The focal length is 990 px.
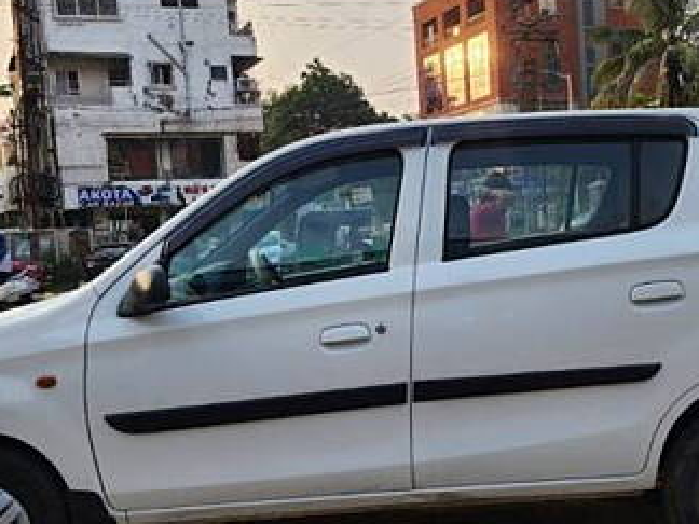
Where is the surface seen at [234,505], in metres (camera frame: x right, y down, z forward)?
(-0.45, 0.95, 3.83)

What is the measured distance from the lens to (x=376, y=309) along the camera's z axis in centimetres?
373

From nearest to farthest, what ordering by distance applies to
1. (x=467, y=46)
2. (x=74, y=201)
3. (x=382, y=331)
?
(x=382, y=331) < (x=74, y=201) < (x=467, y=46)

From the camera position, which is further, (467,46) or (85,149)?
(467,46)

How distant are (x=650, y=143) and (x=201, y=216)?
70.9 inches

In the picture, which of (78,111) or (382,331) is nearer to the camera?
(382,331)

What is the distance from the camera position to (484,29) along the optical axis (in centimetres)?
6468

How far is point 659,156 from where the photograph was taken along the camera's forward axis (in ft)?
12.8

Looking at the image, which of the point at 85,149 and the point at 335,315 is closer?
the point at 335,315

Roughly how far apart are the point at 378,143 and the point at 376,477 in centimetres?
132

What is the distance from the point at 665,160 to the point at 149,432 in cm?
227

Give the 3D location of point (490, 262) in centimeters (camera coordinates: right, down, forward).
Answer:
(54, 0, 378)

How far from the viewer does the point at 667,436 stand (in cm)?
379

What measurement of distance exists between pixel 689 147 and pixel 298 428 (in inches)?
74.4

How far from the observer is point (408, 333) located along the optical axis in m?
3.72

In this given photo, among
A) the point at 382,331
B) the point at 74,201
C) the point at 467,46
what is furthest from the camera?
the point at 467,46

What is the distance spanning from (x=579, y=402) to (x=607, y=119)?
3.73 feet

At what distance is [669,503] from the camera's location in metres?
3.80

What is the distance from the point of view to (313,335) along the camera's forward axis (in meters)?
3.74

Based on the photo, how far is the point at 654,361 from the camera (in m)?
3.72

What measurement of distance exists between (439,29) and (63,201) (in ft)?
133

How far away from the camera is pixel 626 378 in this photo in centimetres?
373

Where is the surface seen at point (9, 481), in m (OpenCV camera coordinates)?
(-1.30, 0.84, 3.82)
